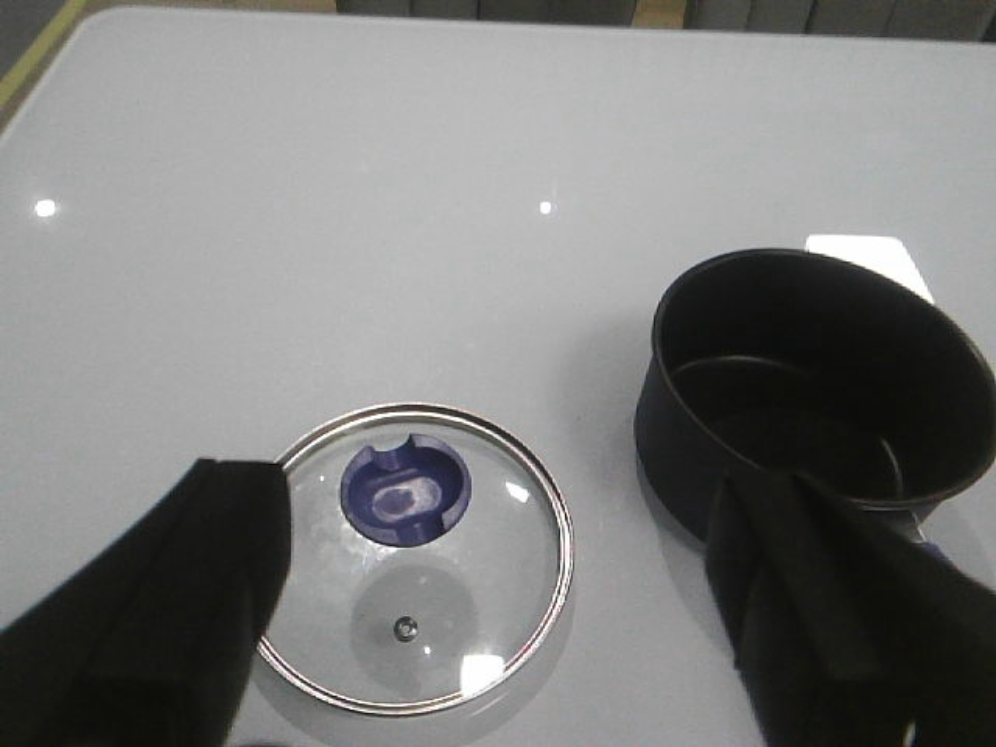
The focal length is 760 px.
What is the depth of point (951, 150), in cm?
69.3
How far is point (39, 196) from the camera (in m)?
0.574
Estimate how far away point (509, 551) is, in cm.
39.8
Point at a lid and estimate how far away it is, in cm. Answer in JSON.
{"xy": [427, 584], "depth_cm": 38.4}
